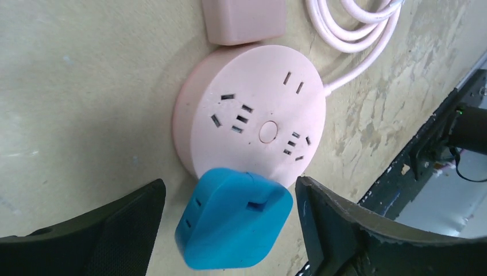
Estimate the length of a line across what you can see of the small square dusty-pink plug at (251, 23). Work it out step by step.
Physical span: about 4.4 cm
Endpoints: (204, 23), (285, 23)
Span in the image = 285 - 204 = 81 px
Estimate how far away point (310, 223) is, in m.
0.127
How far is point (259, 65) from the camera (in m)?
0.130
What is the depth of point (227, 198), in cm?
12.6
